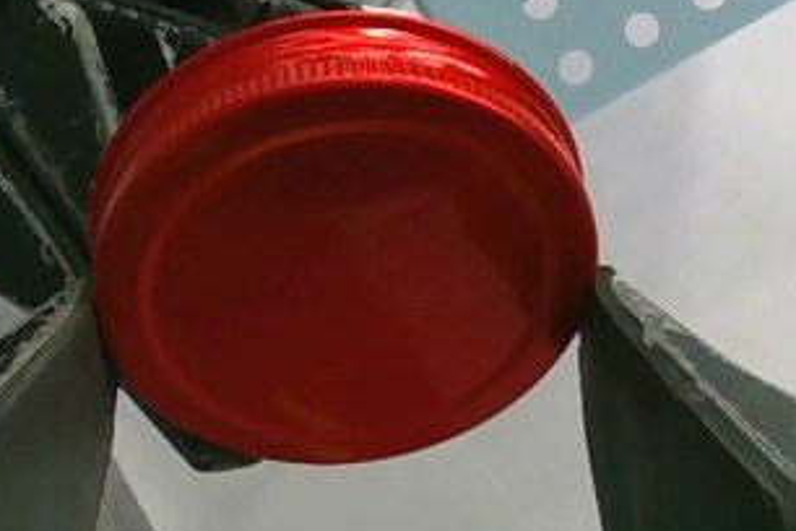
Give your best guess for how wide the red lid is. (in inches)
Roughly 2.4 inches.
Say the depth of the red lid. (in inches)
Around 5.2 inches.
